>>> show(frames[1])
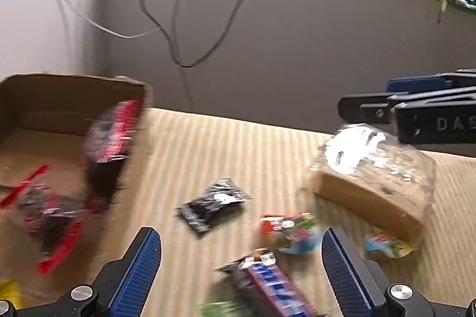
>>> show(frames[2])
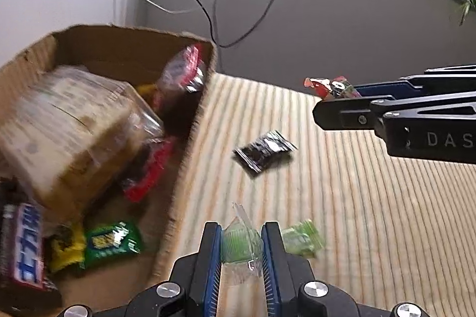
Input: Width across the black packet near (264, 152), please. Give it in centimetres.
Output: Approximately 2.8 centimetres.
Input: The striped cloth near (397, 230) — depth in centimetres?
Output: Close to 22.4 centimetres.
